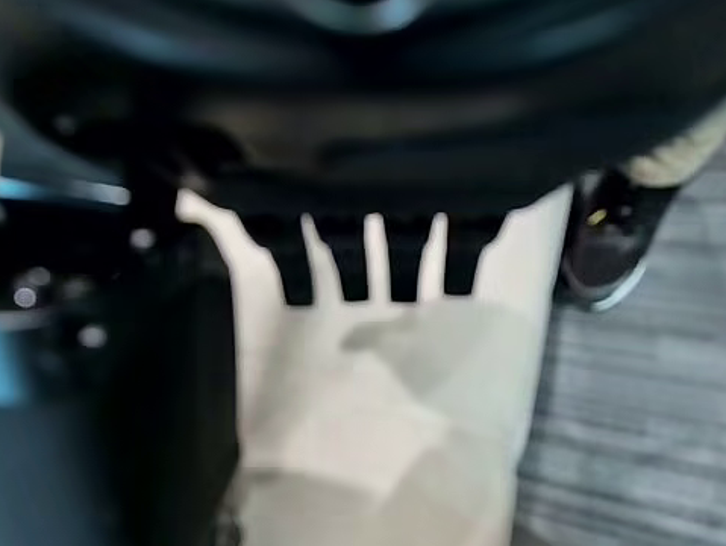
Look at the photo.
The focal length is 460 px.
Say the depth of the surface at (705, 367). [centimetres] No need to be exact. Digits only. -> 51
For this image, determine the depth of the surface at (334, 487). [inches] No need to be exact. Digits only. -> 8
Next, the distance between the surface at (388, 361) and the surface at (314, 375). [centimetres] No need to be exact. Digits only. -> 4
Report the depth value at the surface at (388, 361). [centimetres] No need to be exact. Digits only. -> 24
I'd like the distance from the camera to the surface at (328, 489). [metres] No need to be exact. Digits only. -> 0.21
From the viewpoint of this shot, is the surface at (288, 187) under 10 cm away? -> Yes.
